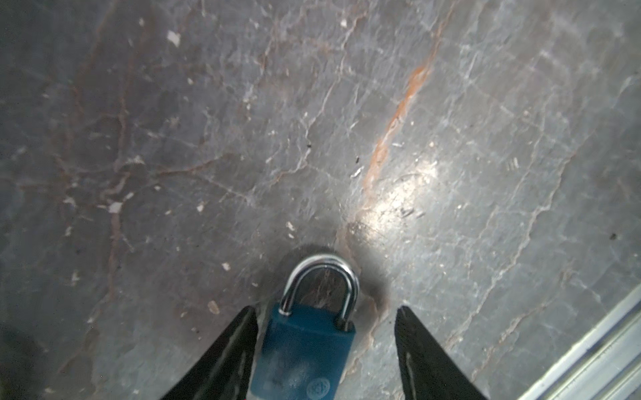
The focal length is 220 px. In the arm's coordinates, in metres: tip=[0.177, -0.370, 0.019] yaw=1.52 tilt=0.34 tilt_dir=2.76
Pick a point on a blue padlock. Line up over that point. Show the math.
Blue padlock: at (304, 349)
Going straight down, the gripper lands at: (322, 322)
Offset right in the picture: about -0.008 m
Offset up in the picture: about -0.007 m
Picture right, in the arm's axes = (cos(yaw), sin(yaw)) = (cos(1.52), sin(1.52)) = (0.051, 0.999)
Picture up, in the arm's axes = (-sin(yaw), cos(yaw)) = (-0.999, 0.051)
Move = offset right * picture right + offset up * picture up = -0.008 * (0.051, 0.999) + (-0.007) * (-0.999, 0.051) = (0.007, -0.008) m
Target = tip + move = (0.177, -0.370) + (0.007, -0.008) = (0.184, -0.378) m
Length of the move = sqrt(0.007^2 + (-0.008)^2) = 0.011 m
Lined up before the move (within 0.02 m)? 0.011 < 0.02, so yes
